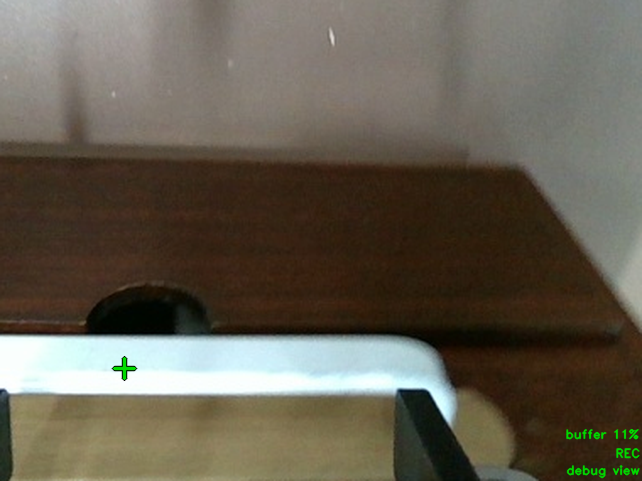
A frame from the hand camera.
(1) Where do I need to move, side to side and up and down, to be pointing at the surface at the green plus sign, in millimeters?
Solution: left by 19 and up by 12
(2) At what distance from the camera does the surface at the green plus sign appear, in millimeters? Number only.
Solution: 159
